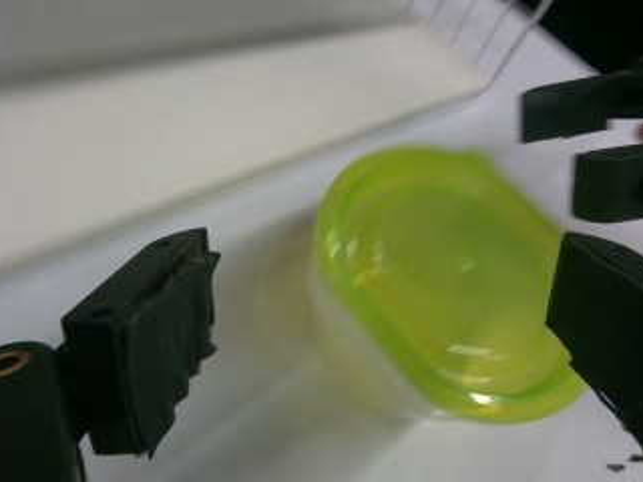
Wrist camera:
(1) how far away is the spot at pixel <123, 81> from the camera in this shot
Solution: 21.3 centimetres.
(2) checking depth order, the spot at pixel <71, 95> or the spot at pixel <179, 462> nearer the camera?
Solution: The spot at pixel <179, 462>.
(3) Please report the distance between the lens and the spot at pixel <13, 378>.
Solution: 6.1 centimetres.
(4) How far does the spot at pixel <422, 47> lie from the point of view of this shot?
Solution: 32.9 centimetres.
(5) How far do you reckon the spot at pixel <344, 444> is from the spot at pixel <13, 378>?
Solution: 12.4 centimetres.
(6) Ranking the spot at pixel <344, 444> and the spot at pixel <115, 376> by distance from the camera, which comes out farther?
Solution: The spot at pixel <344, 444>.
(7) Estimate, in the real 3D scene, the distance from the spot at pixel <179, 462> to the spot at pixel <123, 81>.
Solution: 17.1 centimetres.
